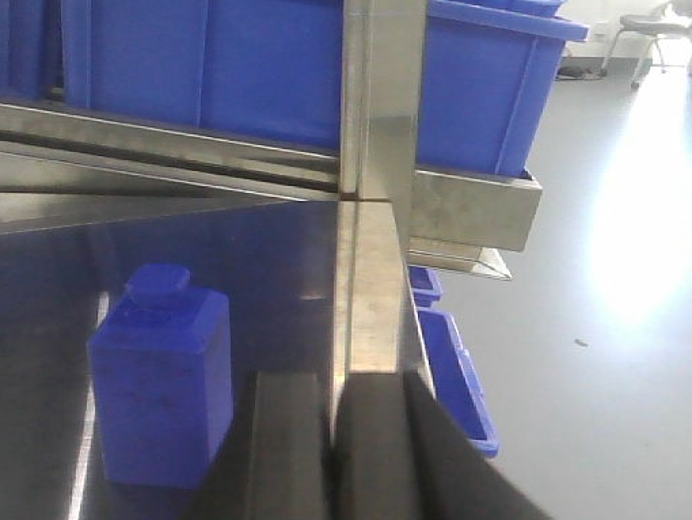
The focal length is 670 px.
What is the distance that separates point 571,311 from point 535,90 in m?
1.392

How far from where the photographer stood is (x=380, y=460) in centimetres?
9.3

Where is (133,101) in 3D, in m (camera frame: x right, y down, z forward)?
(-0.194, -0.145, 0.610)

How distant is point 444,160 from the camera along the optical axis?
25.39 inches

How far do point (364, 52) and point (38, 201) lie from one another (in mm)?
293

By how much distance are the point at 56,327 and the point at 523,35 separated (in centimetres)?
45.2

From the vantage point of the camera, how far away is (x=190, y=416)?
269mm

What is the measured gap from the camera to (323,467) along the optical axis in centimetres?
9.0

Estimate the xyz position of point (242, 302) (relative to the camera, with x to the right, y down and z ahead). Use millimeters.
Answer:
(-64, 26, 412)

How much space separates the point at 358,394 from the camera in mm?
107

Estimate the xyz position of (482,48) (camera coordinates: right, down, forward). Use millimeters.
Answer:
(121, -188, 595)

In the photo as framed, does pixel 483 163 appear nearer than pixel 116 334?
No

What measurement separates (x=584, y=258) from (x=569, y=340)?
0.511 meters

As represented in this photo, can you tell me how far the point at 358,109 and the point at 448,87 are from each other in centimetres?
10.8

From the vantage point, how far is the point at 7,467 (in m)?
0.281

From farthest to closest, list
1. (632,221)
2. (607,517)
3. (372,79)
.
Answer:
(632,221) > (607,517) > (372,79)

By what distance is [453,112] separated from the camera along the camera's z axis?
2.043 feet

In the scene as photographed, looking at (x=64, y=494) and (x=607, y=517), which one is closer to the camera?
(x=64, y=494)

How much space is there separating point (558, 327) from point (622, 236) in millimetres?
704

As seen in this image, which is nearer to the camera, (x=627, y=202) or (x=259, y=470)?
(x=259, y=470)

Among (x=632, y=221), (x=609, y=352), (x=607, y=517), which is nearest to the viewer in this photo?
(x=607, y=517)

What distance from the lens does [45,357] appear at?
353mm

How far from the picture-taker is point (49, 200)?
55.3 cm
